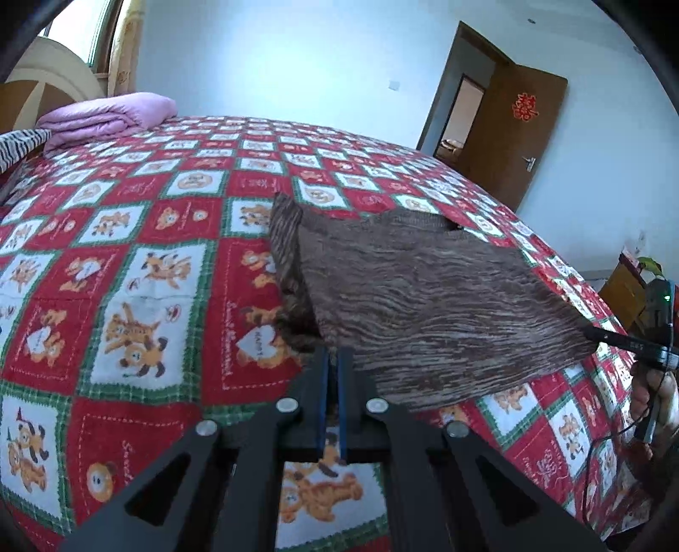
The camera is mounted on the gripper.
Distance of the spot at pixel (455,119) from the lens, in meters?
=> The depth is 3.405 meters.
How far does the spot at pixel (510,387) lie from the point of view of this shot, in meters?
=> 0.183 meters or so.
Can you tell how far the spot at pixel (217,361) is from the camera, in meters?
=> 0.143 meters from the camera.
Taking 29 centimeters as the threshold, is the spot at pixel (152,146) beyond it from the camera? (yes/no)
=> yes
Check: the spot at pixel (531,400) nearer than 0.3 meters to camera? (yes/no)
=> yes
